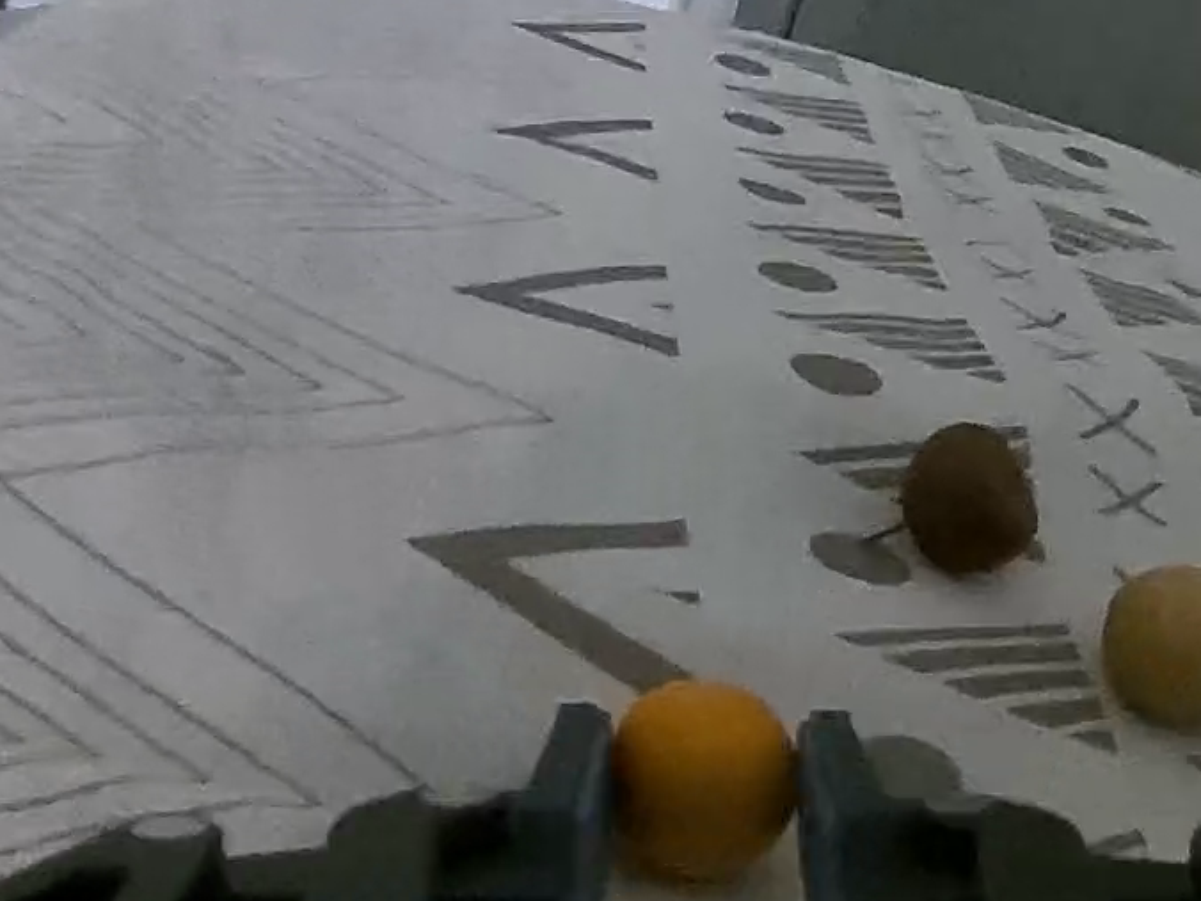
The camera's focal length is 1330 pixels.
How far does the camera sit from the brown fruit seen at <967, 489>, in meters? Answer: 0.231
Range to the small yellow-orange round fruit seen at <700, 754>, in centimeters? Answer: 13.7
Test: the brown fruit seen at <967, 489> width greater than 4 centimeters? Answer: No
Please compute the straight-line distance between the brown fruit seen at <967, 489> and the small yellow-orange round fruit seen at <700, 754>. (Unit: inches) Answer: 4.2
